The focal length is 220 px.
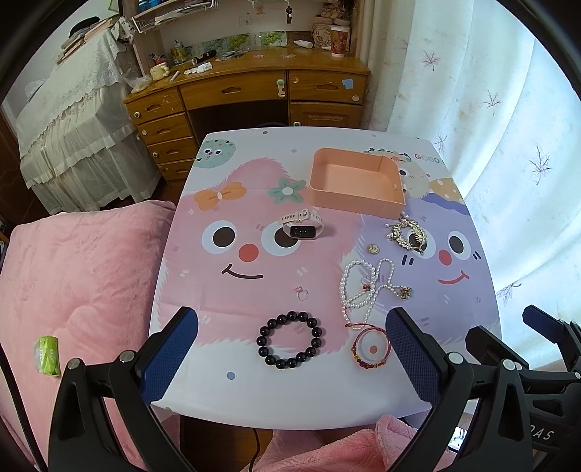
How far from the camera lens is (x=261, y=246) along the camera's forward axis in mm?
379

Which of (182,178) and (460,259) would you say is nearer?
(460,259)

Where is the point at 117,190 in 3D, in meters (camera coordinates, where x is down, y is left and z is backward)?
(-0.381, 1.157, -1.148)

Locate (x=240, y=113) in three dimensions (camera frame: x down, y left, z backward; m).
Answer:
(-0.828, 0.304, -1.199)

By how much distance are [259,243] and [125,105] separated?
122.1 centimetres

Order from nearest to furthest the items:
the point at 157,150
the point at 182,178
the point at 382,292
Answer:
the point at 382,292 → the point at 157,150 → the point at 182,178

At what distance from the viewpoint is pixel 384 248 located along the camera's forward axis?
36.8cm

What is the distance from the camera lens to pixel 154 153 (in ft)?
3.446

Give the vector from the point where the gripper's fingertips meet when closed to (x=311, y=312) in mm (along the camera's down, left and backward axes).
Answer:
(64, -34, -193)

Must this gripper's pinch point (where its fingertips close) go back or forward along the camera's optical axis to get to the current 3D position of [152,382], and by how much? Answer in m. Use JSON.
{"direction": "back", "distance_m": 0.069}

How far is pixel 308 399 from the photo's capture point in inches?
10.34

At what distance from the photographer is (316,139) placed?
515 millimetres

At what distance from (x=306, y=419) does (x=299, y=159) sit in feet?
1.639

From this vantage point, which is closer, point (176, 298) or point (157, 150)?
point (176, 298)

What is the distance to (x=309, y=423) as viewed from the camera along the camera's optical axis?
244 mm

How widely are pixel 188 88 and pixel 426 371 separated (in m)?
1.134

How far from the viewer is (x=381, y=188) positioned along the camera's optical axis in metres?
0.429

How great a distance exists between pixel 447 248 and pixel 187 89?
1.116m

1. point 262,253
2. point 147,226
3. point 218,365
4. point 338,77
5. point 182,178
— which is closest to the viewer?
point 218,365

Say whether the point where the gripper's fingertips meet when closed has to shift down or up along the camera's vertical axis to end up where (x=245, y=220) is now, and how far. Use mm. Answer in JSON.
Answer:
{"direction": "up", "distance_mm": 82}

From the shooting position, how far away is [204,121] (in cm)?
102.0

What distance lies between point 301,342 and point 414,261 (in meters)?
0.239

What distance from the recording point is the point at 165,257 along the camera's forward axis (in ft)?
1.226

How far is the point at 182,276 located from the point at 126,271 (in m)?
0.312

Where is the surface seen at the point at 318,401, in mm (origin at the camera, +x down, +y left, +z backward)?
(219, -41, -260)

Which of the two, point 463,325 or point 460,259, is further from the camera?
point 460,259

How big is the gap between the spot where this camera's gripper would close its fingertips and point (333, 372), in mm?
218
